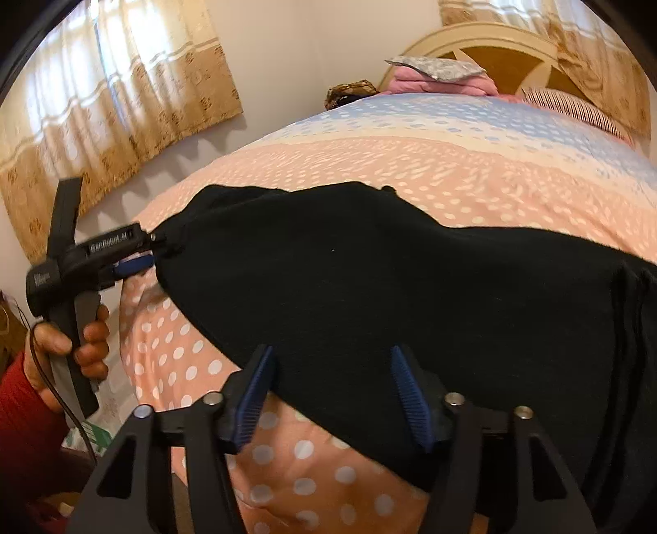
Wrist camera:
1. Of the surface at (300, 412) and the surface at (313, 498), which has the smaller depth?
the surface at (313, 498)
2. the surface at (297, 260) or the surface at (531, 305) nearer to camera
the surface at (531, 305)
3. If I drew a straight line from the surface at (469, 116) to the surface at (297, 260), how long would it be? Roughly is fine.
59 cm
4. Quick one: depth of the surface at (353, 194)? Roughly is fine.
17 cm
